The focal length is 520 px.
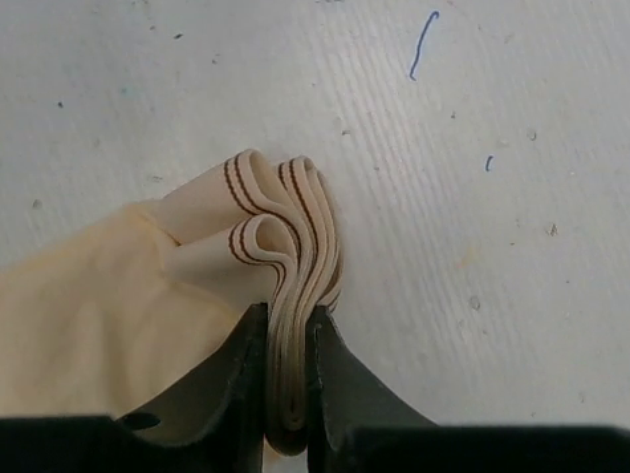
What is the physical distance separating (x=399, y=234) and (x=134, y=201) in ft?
0.276

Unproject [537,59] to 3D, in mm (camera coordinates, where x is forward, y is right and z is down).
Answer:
(169, 74, -59)

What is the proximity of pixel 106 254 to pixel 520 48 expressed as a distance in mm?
146

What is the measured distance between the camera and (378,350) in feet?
0.547

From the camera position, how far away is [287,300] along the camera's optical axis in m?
0.134

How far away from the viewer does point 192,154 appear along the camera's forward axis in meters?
0.161

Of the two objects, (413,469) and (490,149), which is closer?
(413,469)

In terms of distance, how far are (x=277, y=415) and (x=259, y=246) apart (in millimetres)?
42

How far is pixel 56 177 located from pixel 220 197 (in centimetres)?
5.8

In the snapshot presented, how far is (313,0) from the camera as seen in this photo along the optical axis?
0.164 metres

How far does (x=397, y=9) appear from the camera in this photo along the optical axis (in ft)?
0.543

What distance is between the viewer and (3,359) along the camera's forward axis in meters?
0.145

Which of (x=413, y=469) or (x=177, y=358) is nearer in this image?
(x=413, y=469)

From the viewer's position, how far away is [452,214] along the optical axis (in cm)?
16.8

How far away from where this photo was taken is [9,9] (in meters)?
0.157

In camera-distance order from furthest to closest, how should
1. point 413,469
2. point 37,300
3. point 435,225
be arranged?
point 435,225, point 37,300, point 413,469

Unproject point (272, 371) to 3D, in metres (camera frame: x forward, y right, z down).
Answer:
(0.127, -0.010, 0.033)

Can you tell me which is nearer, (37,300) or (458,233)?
(37,300)

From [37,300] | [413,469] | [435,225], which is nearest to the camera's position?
[413,469]

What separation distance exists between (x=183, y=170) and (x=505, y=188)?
0.104 metres

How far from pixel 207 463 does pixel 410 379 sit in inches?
4.72

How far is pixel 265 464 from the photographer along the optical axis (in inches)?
6.50

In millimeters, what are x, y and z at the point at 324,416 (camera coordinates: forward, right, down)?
(75, 1, 26)
